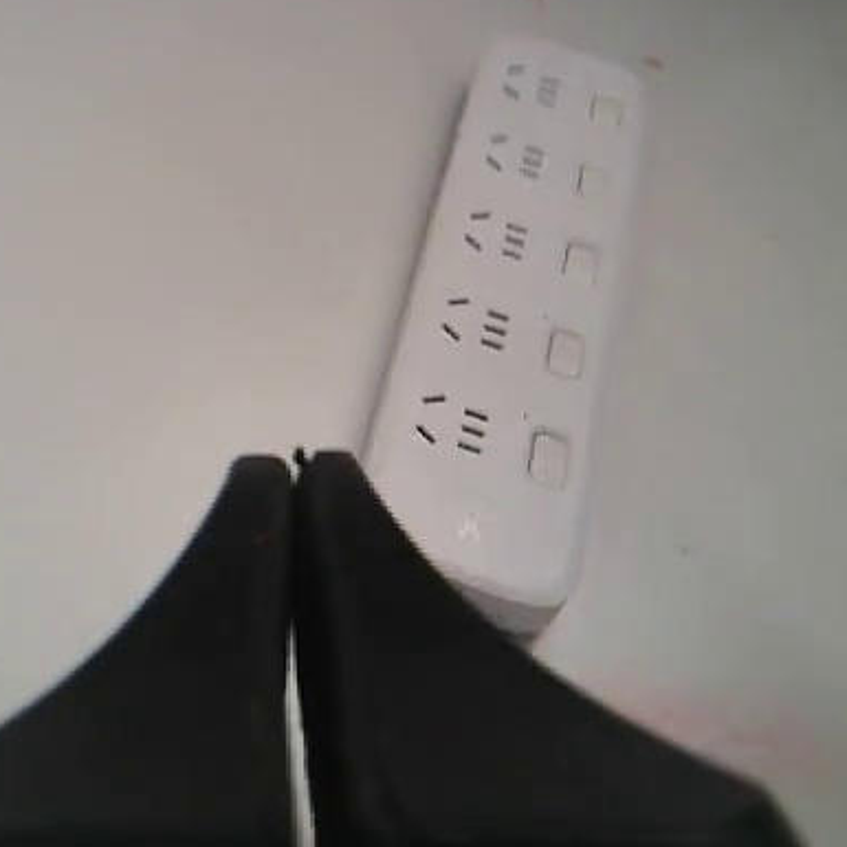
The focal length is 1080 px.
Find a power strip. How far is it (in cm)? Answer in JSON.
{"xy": [485, 423], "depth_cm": 33.9}
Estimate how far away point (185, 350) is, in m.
0.370
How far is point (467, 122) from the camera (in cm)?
42.2
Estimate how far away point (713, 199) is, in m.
0.453
